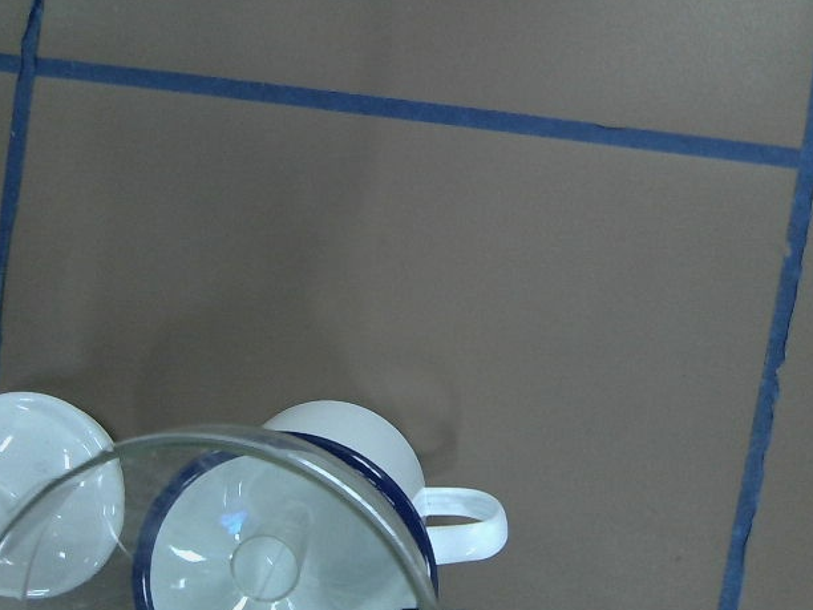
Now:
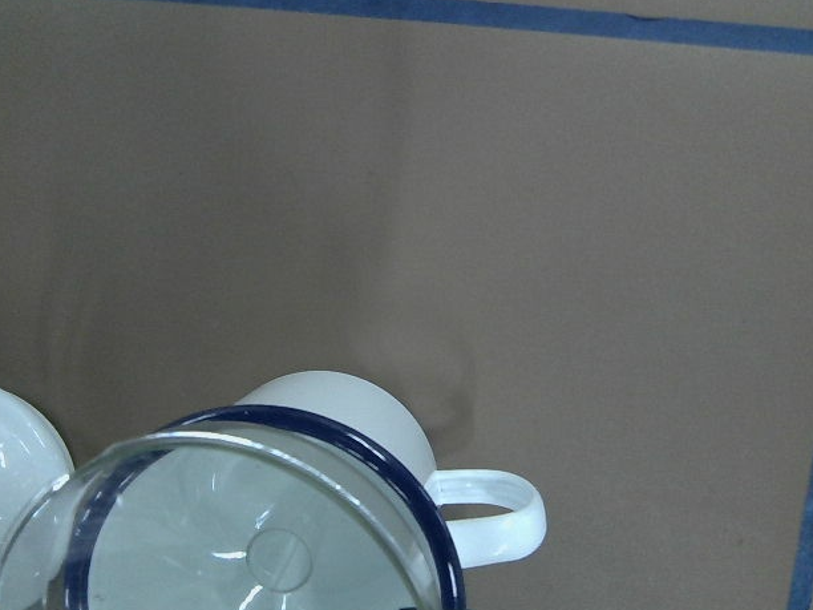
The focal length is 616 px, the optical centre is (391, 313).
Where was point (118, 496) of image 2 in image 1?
[177, 497]
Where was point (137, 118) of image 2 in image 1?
[194, 189]
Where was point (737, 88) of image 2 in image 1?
[683, 186]
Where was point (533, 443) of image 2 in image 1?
[507, 468]
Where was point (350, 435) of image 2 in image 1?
[353, 456]
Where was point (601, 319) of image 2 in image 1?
[566, 369]
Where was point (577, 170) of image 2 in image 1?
[550, 247]
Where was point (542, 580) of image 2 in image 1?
[511, 583]
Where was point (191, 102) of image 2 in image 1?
[239, 178]
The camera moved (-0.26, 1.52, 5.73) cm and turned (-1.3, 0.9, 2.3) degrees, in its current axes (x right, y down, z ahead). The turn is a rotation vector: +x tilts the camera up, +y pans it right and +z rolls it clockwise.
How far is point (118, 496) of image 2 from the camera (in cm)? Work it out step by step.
Same point in image 1: (177, 497)
Lens distortion: small
Without the rotation = (177, 497) rotated by (1.3, -0.9, -2.3) degrees = (175, 491)
Parallax in x = 175 − 118 = 57 px
Pixels from centre = 175 − 391 = -216 px
Depth = (focal length × move right − pixels from centre × move ahead) ÷ parallax = (616 × (-0.26) − (-216) × 5.73) ÷ 57 = (-160.16 − (-1237.68)) ÷ 57 = 1077.52 ÷ 57 = 18.9 cm
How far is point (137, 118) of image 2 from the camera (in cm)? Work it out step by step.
Same point in image 1: (194, 189)
Lens distortion: small
Without the rotation = (194, 189) rotated by (1.3, -0.9, -2.3) degrees = (177, 182)
Parallax in y = 182 − 118 = 64 px
Pixels from centre = 182 − 313 = -131 px
Depth = (focal length × move down − pixels from centre × move ahead) ÷ parallax = (616 × 1.52 − (-131) × 5.73) ÷ 64 = (936.32 − (-750.63)) ÷ 64 = 1686.95 ÷ 64 = 26.4 cm
